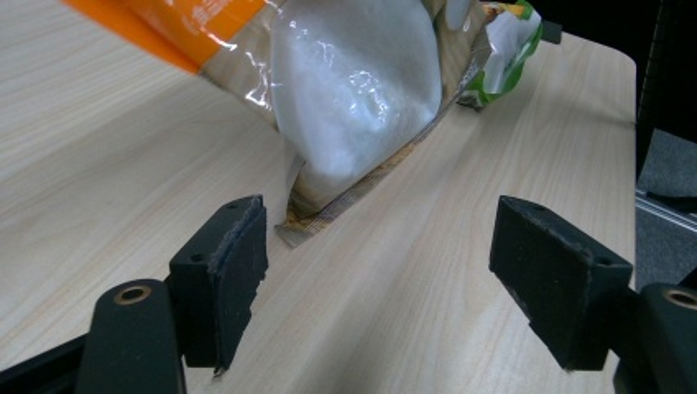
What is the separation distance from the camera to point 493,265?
0.354 feet

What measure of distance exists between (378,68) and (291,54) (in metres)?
0.031

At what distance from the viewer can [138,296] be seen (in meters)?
0.067

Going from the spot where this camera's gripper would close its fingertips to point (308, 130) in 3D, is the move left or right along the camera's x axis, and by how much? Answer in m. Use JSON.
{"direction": "left", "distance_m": 0.022}

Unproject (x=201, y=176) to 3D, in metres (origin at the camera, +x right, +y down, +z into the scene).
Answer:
(-0.078, -0.011, 0.189)

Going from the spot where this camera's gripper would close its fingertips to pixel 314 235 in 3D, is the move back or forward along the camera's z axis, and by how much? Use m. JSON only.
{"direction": "forward", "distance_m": 0.058}

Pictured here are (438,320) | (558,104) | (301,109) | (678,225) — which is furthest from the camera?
(678,225)

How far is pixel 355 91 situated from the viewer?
0.119 m

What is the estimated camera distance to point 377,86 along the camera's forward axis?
4.83 inches

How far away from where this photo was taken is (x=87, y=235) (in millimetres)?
160

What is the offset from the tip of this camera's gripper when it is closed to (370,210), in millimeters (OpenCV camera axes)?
(2, 0, 75)

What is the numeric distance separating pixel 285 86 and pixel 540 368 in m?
0.149

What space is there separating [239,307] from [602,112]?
314 millimetres

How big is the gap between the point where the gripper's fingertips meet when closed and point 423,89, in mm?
53

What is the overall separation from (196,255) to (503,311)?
14.1 cm

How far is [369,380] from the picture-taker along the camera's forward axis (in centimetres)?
13.6

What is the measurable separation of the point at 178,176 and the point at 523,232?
0.547ft

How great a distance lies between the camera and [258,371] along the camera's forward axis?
13.3 cm

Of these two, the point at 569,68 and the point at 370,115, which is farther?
the point at 569,68

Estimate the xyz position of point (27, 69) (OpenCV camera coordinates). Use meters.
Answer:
(-0.206, -0.082, 0.227)

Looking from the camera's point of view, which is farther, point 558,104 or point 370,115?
point 558,104

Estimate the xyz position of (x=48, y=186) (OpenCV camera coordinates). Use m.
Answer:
(-0.147, -0.005, 0.174)

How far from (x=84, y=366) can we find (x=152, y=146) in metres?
0.174

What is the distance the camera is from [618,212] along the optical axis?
0.210 meters

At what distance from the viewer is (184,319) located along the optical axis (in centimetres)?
6.8

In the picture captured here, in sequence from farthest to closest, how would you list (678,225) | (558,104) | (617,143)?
(678,225)
(558,104)
(617,143)

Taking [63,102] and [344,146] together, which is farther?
[63,102]
